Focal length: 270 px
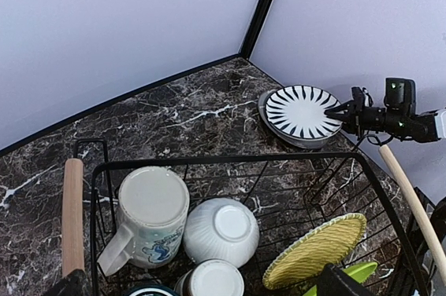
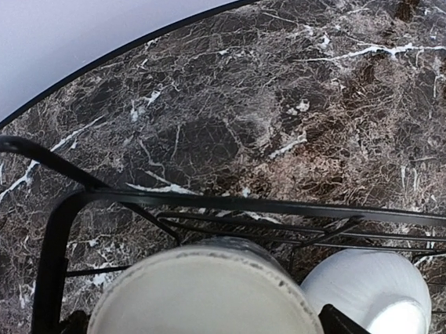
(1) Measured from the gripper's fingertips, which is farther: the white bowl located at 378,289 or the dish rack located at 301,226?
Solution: the dish rack
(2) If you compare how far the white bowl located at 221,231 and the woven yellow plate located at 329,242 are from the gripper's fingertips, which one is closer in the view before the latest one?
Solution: the white bowl
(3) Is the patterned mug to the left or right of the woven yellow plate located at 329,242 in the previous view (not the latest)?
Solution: left
